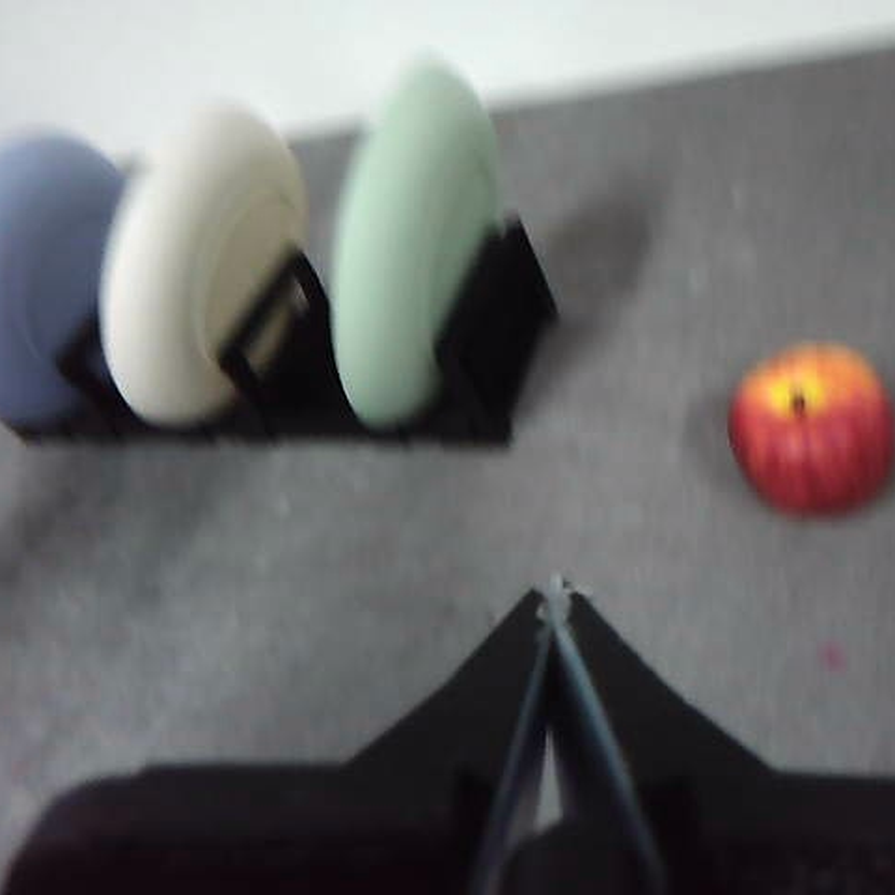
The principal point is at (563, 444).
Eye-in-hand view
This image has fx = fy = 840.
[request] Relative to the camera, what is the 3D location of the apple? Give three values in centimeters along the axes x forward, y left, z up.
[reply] [36.7, -10.9, 0.7]
